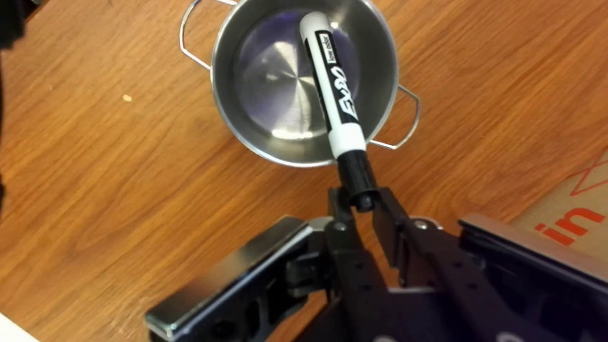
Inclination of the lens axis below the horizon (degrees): 76
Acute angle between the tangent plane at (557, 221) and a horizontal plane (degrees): 89
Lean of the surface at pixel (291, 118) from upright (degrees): 80
